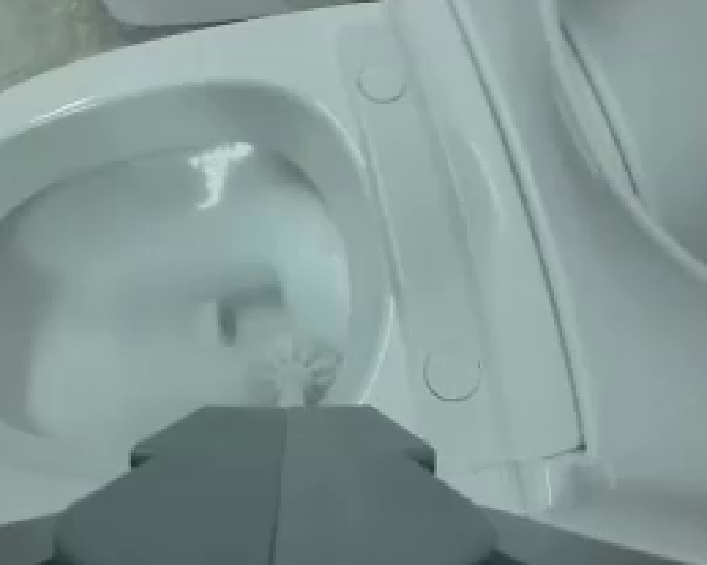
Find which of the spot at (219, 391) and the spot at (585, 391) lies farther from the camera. spot at (219, 391)
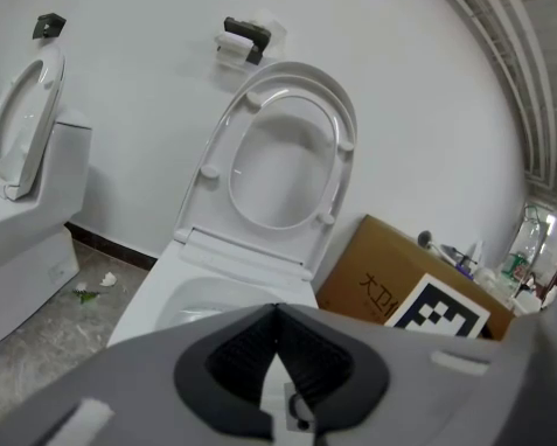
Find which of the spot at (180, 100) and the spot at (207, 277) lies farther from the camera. spot at (180, 100)
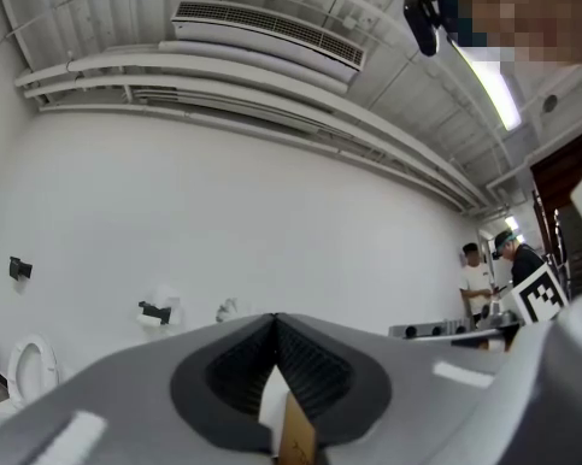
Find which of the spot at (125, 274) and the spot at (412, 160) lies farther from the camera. spot at (412, 160)
